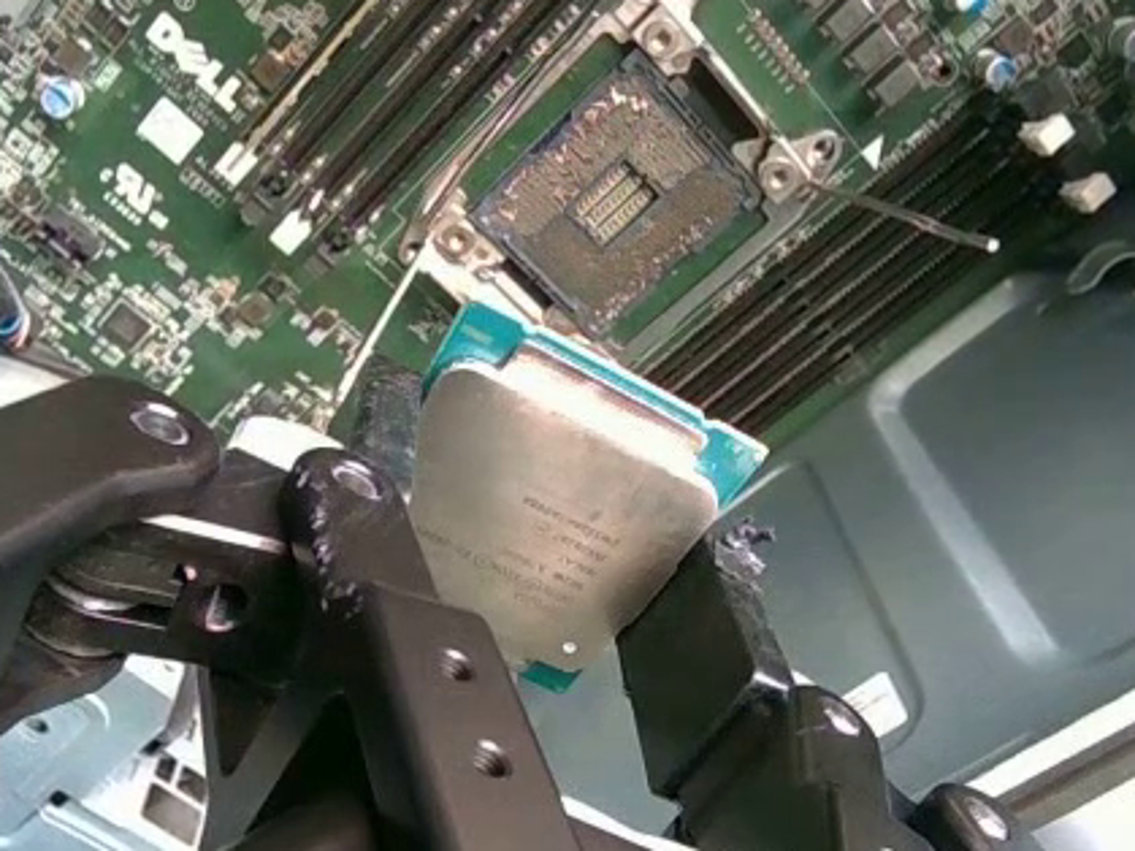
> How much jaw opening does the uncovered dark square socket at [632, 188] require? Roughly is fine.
57 mm
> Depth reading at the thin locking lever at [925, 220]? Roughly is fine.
284 mm
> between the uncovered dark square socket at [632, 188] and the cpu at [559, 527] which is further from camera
the uncovered dark square socket
